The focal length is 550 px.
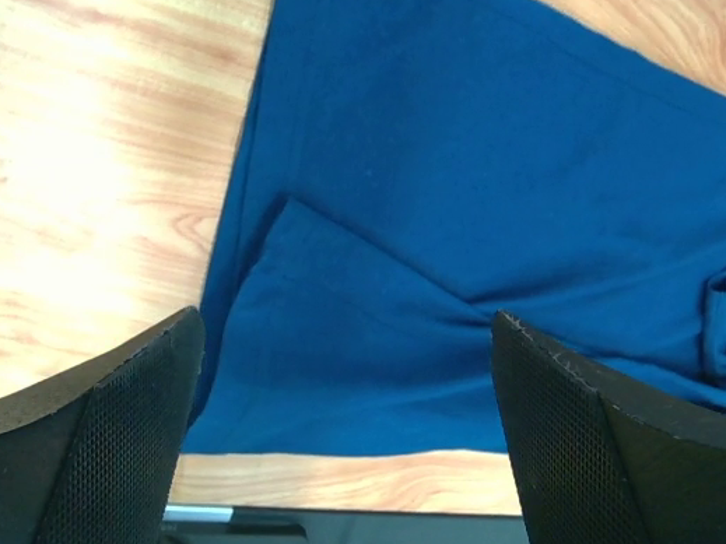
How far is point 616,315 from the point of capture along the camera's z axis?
0.375 metres

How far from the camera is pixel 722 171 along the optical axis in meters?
0.359

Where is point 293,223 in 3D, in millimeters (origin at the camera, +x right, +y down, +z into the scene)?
(-35, -25, 272)

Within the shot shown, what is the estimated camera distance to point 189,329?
0.454 ft

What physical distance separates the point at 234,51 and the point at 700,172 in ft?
0.985

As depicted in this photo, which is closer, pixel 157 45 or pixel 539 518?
pixel 539 518

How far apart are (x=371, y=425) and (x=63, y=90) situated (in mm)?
242

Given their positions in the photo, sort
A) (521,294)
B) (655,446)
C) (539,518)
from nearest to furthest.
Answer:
(655,446) → (539,518) → (521,294)

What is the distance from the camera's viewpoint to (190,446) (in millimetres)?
296

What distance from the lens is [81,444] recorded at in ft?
0.272

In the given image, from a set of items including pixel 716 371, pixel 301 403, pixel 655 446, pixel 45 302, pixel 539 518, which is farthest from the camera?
pixel 716 371

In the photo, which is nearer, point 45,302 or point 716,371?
point 45,302

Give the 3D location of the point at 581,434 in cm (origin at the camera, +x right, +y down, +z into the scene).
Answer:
(3.7, 2.8, 9.4)

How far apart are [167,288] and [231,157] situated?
0.074 meters

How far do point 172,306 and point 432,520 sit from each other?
0.246 metres

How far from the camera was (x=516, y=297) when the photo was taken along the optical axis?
0.343 metres

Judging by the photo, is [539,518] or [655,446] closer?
[655,446]

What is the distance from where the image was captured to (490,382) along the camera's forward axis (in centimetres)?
34.5

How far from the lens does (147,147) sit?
246mm

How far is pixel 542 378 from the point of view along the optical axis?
4.41 inches

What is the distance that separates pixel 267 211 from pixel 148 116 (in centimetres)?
7.1

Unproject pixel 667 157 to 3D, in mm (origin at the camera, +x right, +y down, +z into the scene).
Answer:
(191, -72, 341)

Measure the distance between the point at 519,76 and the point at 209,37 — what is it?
16.2 cm
